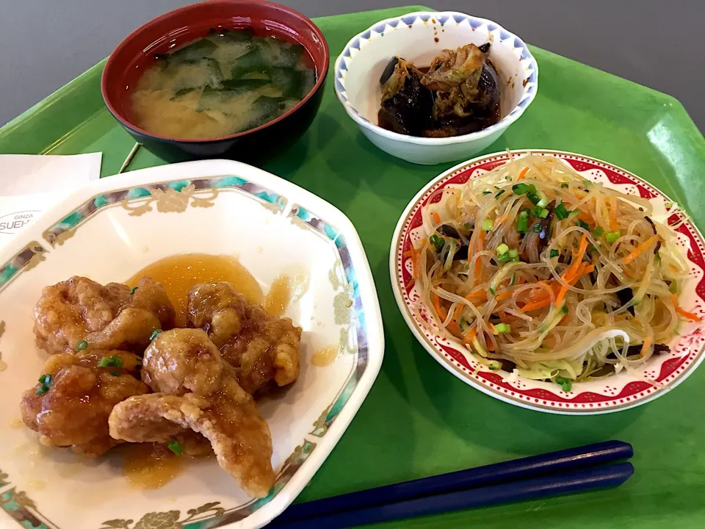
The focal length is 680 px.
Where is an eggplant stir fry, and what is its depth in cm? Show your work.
Pixel: (440, 94)
Edges: (380, 107), (498, 82)
Size in the image = sqrt((498 - 380)^2 + (107 - 82)^2) = 121 px
Physical size: about 7.1 cm
Distance from the camera = focal length * physical size / size in the image = 680 * 7.1 / 121 = 39.9 cm
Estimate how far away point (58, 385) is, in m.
0.285
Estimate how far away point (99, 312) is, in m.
0.315
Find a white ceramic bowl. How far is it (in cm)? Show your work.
Pixel: (421, 52)
Edges: (335, 81), (537, 74)
Size in the image = sqrt((537 - 335)^2 + (81 - 74)^2) = 202 px
Physical size: about 12.6 cm
Distance from the camera = focal length * physical size / size in the image = 680 * 12.6 / 202 = 42.4 cm
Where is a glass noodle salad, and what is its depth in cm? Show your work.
Pixel: (550, 272)
Edges: (418, 241), (698, 318)
Size in the image = sqrt((698 - 418)^2 + (318 - 241)^2) = 290 px
Physical size: about 14.2 cm
Distance from the camera = focal length * physical size / size in the image = 680 * 14.2 / 290 = 33.3 cm
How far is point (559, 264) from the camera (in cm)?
33.2
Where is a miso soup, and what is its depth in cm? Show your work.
Pixel: (221, 85)
Edges: (133, 106), (311, 63)
Size in the image = sqrt((311 - 133)^2 + (106 - 63)^2) = 183 px
Physical size: about 11.0 cm
Distance from the camera = focal length * physical size / size in the image = 680 * 11.0 / 183 = 40.9 cm
